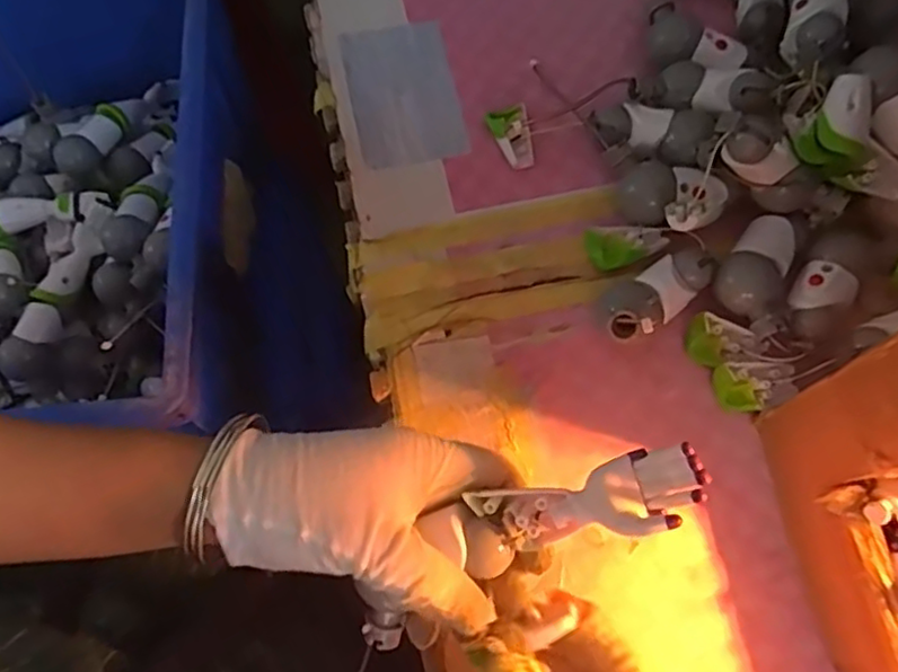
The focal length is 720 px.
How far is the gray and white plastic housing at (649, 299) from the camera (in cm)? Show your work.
Opposite edges: (604, 326), (713, 258)
True size ≈ 7.2 cm
Apparent size = √((713 - 604)² + (326 - 258)²) = 128 px
Depth = focal length × true size / apparent size = 720 × 7.2 / 128 = 40.5 cm
